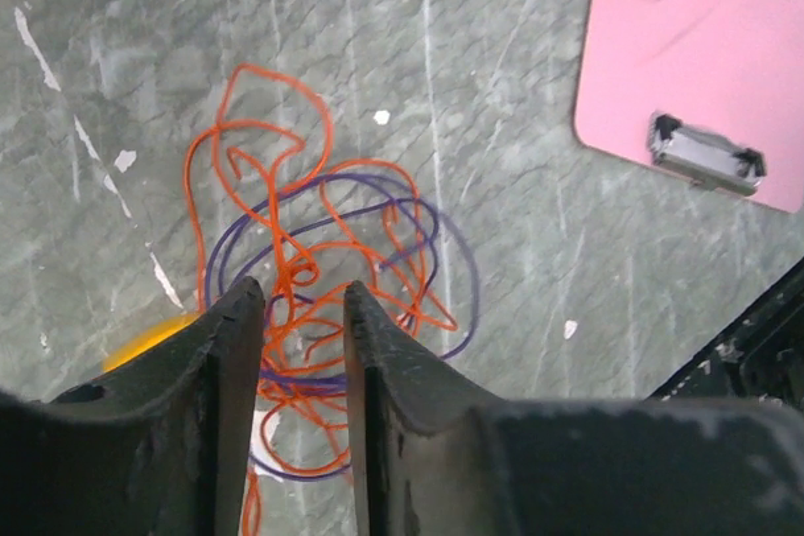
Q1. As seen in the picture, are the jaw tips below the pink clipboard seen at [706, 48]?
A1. Yes.

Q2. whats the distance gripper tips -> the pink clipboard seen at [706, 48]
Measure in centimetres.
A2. Around 32.6 centimetres.

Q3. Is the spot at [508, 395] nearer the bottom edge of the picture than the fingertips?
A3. Yes.

